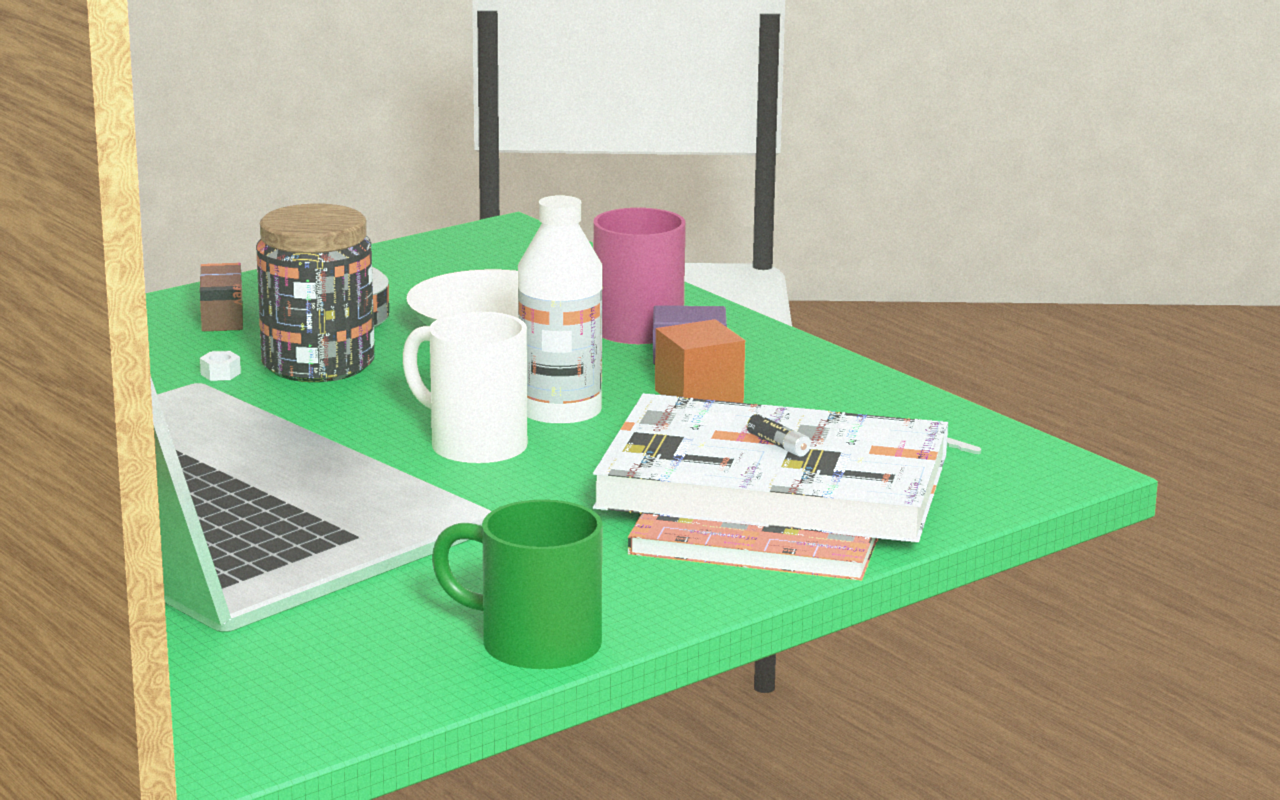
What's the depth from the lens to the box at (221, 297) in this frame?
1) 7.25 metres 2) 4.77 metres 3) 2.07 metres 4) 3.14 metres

3) 2.07 metres

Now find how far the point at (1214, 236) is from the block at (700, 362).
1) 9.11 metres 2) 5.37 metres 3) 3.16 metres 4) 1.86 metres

3) 3.16 metres

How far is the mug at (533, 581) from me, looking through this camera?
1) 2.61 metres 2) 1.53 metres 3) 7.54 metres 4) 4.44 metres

2) 1.53 metres

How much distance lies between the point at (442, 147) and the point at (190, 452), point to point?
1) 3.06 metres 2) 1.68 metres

1) 3.06 metres

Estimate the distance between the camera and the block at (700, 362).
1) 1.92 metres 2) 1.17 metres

1) 1.92 metres

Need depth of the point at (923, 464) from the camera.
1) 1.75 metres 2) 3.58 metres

1) 1.75 metres

